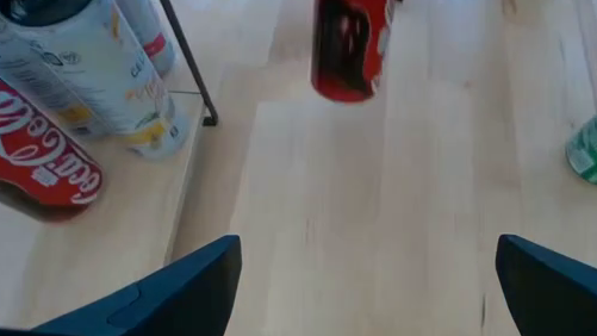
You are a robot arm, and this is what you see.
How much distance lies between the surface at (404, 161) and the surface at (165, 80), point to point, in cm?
28.3
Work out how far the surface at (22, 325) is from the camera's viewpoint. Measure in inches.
11.9
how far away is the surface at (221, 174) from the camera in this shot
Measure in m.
0.397
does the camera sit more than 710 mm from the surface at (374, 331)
No
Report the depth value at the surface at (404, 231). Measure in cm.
35.9
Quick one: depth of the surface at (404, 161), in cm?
39.2
